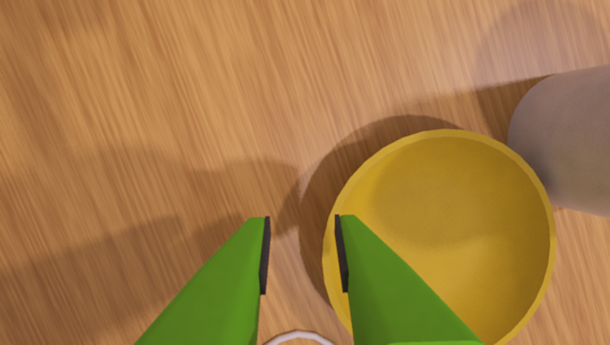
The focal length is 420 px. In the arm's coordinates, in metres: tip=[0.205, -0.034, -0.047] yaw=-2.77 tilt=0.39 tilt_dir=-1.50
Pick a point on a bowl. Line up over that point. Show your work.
Bowl: pixel (455, 226)
Where the gripper would land: (289, 201)
Error right in the picture ≈ 0.076 m
Error up in the picture ≈ -0.015 m
Picture right, in the arm's axes = (cos(yaw), sin(yaw)) = (cos(-2.77), sin(-2.77)) = (-0.932, -0.363)
Picture up, in the arm's axes = (-sin(yaw), cos(yaw)) = (0.363, -0.932)
Move = error right · picture right + error up · picture up = 0.076 · (-0.932, -0.363) + (-0.015) · (0.363, -0.932) = (-0.076, -0.014) m
Goal = tip + move = (0.205, -0.034) + (-0.076, -0.014) = (0.129, -0.048) m
Length of the move = √((-0.076)² + (-0.014)²) = 0.077 m
Lined up to begin with (within 0.02 m)? 0.077 ≥ 0.02, so no
